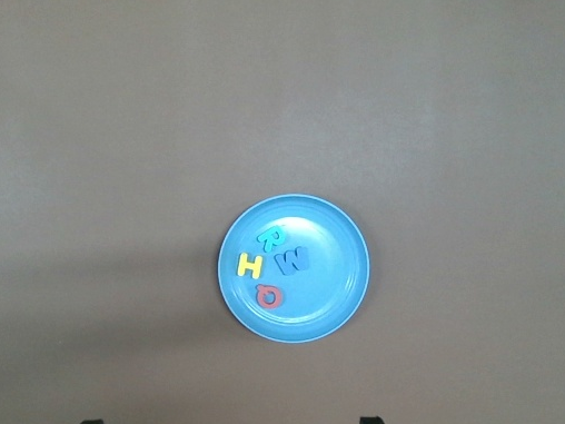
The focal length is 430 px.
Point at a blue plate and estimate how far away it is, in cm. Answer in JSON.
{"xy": [294, 259], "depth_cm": 57.5}
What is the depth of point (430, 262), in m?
0.581
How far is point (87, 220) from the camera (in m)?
0.577
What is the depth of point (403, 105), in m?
0.551
